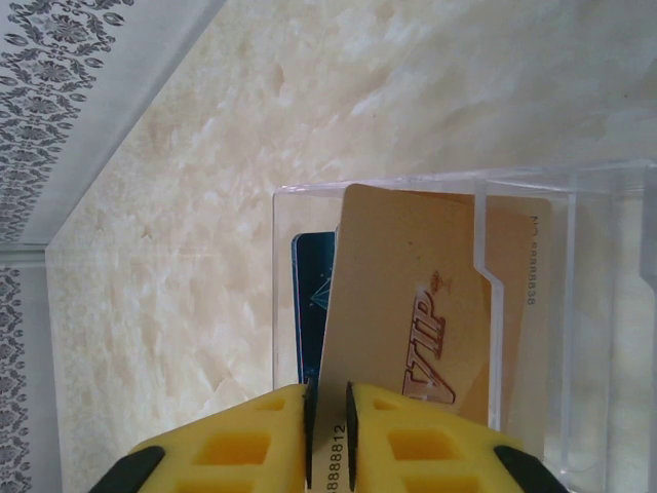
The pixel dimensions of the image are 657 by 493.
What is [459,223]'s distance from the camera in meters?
0.102

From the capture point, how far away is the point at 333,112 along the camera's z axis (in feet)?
0.670

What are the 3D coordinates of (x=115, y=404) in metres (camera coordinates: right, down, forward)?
(-0.251, 0.180, 0.471)

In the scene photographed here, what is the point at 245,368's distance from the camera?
0.266m

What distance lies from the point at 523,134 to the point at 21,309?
93.5cm

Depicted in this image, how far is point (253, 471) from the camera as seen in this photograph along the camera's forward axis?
5.7 centimetres

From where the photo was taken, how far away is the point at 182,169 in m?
0.329

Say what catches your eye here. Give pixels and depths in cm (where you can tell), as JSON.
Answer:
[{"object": "dark blue card", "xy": [313, 298], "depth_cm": 11.1}, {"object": "clear card holder", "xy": [606, 308]}, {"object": "gold card", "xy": [411, 298], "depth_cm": 9.7}]

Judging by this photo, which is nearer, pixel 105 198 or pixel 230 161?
pixel 230 161

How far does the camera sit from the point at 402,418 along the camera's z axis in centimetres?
7.2

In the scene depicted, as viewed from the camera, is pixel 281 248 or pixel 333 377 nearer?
pixel 333 377

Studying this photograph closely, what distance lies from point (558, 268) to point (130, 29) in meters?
0.366

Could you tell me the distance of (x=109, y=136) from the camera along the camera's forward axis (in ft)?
1.524

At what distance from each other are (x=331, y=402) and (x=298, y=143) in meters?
0.164

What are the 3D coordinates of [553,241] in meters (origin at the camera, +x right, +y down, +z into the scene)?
(0.074, -0.003, 0.132)

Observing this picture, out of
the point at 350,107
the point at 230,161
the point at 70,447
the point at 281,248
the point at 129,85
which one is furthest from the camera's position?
the point at 70,447

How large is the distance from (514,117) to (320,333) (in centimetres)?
10.1

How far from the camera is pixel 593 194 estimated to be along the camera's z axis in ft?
0.407
